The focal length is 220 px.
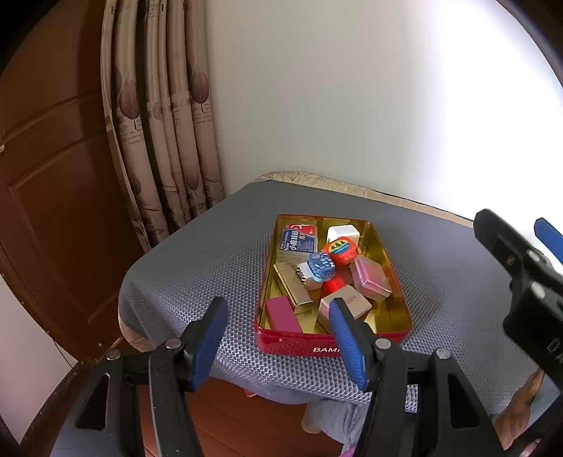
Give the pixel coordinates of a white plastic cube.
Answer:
[343, 233]

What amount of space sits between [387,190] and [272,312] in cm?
59.8

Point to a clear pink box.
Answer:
(371, 284)

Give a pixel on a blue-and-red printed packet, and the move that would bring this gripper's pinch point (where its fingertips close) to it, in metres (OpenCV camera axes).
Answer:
[298, 239], offset (0.034, -0.036, 0.239)

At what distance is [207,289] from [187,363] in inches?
10.94

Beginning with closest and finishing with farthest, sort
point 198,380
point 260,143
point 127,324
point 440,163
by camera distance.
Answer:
point 198,380 → point 127,324 → point 440,163 → point 260,143

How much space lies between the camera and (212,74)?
2.189 feet

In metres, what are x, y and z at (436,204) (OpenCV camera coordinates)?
(0.534, -0.123, 0.587)

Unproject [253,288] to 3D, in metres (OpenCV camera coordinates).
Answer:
(-0.040, 0.075, 0.333)

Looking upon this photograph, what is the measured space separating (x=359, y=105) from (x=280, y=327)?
64.2 cm

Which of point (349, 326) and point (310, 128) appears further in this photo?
point (310, 128)

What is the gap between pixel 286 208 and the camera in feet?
1.811

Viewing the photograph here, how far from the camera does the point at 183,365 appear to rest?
0.064 m

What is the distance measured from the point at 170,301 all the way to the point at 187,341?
0.277 meters

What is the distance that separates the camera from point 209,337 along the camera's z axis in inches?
3.31

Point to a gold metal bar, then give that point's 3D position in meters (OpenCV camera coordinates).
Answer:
[294, 292], at (0.021, 0.071, 0.291)

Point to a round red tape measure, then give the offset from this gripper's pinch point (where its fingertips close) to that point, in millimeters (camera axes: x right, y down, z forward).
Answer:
[340, 250], offset (96, -19, 198)

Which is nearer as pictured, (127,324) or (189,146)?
(127,324)

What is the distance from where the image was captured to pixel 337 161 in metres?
0.683

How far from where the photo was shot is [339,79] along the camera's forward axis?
0.514m

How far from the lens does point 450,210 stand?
0.568 meters

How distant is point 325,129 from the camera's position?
63.7 cm

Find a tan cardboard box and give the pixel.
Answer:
[347,306]
